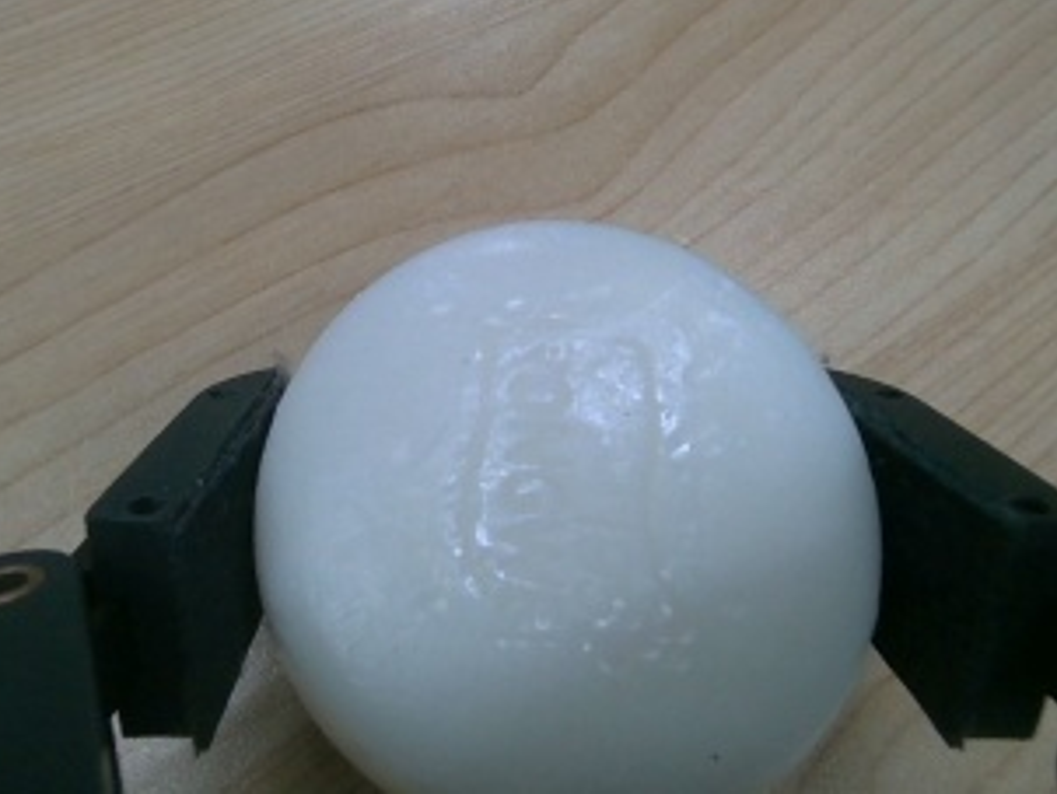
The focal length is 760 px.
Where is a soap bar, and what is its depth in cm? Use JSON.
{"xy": [568, 519], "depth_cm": 6.5}
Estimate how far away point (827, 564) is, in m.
0.067
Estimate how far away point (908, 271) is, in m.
0.124
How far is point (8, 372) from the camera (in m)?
0.116
